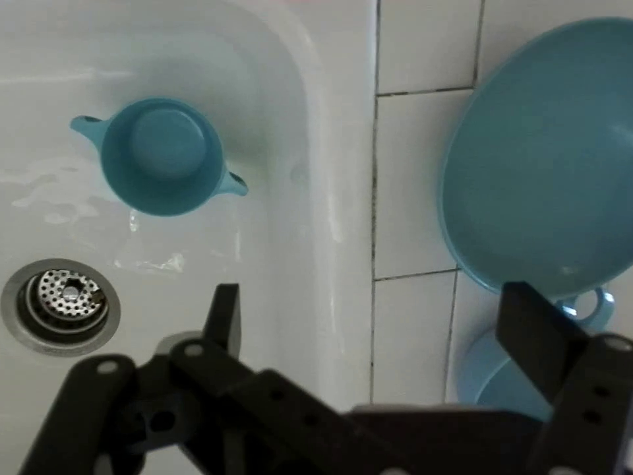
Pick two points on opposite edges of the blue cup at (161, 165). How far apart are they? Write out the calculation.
True span ≈ 10.2 cm
Endpoints: (142, 100), (176, 215)
Apparent span = sqrt((176 - 142)^2 + (215 - 100)^2) = 120 px
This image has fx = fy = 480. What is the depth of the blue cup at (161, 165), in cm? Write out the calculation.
Distance from the camera = focal length * true span / apparent span = 480 * 10.2 / 120 = 40.8 cm
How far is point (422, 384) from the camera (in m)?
0.349
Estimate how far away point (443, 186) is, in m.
0.258
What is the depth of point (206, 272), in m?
0.498
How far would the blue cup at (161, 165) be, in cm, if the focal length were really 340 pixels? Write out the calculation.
Distance from the camera = focal length * true span / apparent span = 340 * 10.2 / 120 = 28.9 cm
